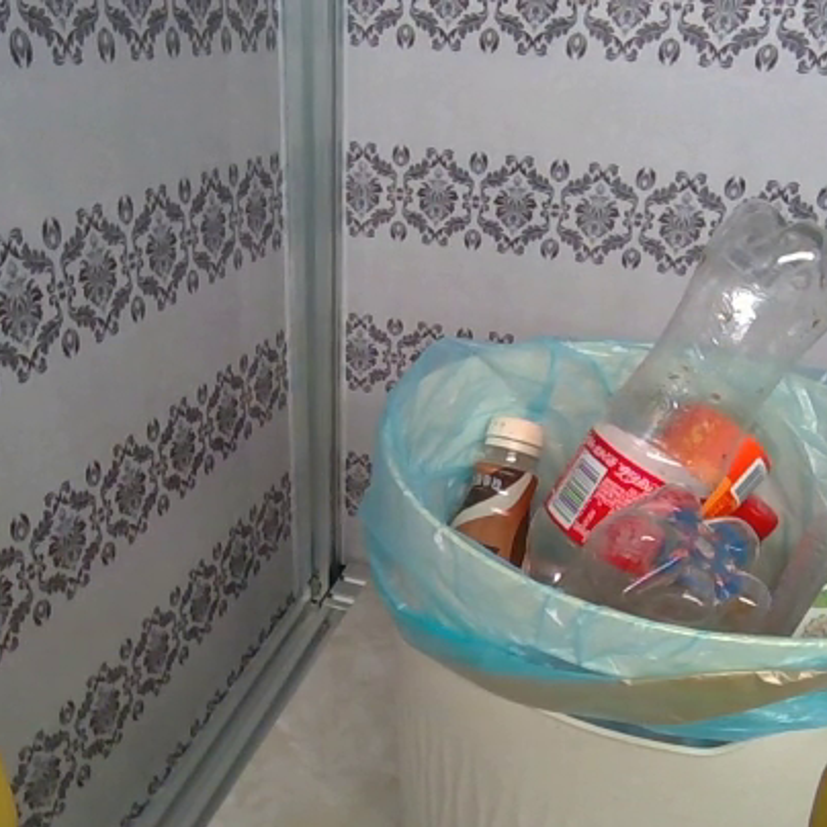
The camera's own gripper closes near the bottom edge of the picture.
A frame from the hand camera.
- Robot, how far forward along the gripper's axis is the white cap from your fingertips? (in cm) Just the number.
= 35.1
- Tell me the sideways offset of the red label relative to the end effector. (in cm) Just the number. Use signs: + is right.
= 8.5
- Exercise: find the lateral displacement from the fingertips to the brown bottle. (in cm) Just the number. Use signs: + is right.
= 4.5
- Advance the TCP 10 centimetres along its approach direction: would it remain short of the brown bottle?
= yep
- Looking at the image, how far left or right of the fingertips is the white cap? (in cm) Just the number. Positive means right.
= 5.3
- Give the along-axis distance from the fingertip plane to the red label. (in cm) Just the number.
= 25.6
